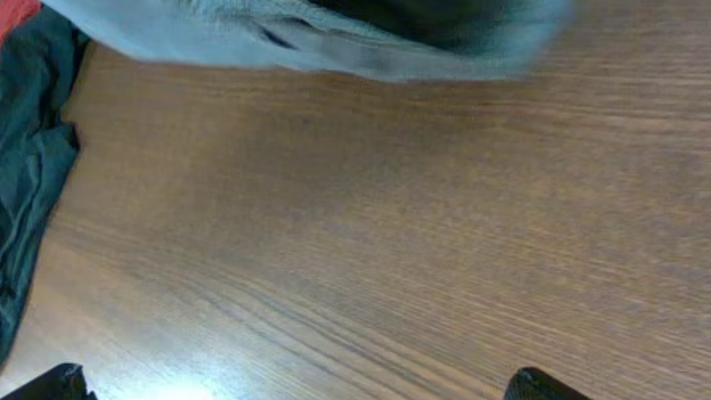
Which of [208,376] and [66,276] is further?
[66,276]

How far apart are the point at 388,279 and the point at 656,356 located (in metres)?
0.138

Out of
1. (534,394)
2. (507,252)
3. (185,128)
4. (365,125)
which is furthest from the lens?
(185,128)

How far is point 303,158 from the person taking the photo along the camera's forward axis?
0.380 metres

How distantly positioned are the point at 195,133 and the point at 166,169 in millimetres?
46

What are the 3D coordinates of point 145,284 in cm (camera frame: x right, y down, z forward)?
(-18.6, 7.5, 44.1)

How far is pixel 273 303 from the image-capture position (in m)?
0.362

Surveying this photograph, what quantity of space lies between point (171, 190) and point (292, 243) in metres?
0.153

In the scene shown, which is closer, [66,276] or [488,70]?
[488,70]

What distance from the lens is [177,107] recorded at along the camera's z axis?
18.78 inches

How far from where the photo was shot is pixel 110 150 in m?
0.521

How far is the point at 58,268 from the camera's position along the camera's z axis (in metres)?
0.523

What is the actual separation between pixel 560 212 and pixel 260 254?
0.671ft

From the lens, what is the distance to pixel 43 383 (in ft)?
0.249

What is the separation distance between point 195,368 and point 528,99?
300mm

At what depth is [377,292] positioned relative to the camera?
1.059 feet

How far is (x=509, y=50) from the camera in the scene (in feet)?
0.999

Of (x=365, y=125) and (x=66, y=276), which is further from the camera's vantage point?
(x=66, y=276)

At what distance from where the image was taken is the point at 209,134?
17.39 inches

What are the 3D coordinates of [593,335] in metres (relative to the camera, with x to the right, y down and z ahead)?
(0.112, 0.065, 0.259)

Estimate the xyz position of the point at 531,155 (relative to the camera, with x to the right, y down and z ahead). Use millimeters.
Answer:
(95, -24, 295)

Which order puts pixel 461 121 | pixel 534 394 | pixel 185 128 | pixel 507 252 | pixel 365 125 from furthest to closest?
1. pixel 185 128
2. pixel 365 125
3. pixel 461 121
4. pixel 507 252
5. pixel 534 394

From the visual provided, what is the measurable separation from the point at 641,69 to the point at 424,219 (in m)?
0.135
